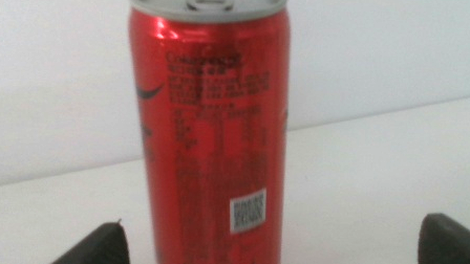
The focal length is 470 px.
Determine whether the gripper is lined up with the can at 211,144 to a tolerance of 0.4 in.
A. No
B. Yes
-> A
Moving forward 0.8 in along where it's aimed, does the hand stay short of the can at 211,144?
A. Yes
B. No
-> A
